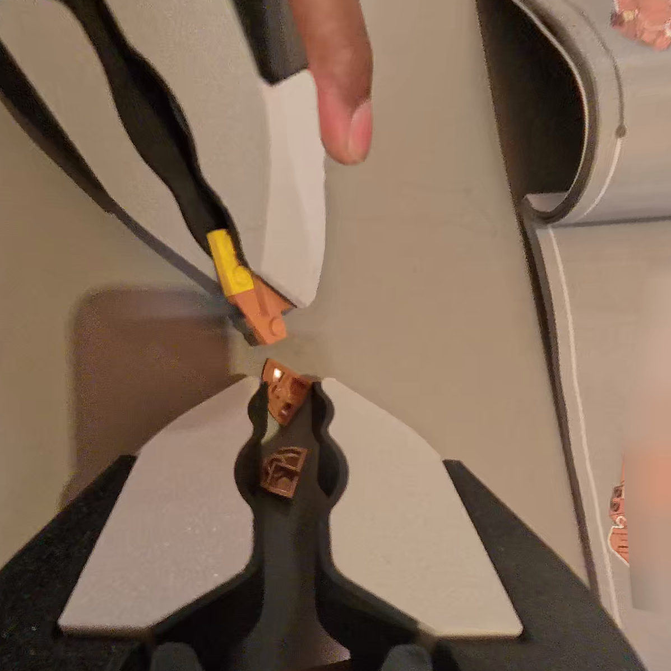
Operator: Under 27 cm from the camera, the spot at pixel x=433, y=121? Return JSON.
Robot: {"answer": true}
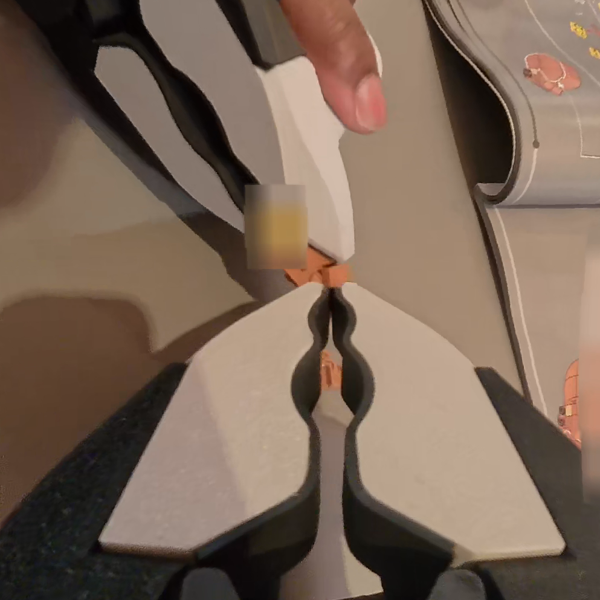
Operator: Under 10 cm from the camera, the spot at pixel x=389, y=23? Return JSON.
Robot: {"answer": false}
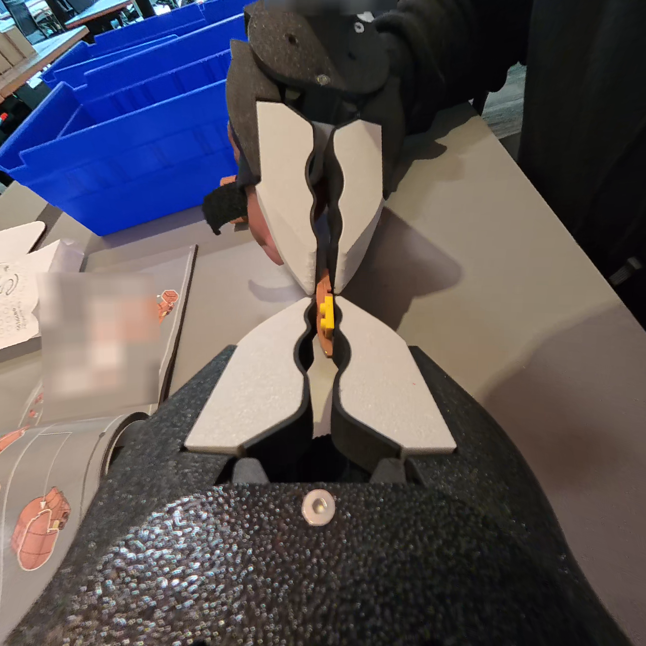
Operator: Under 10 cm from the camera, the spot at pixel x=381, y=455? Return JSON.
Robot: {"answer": true}
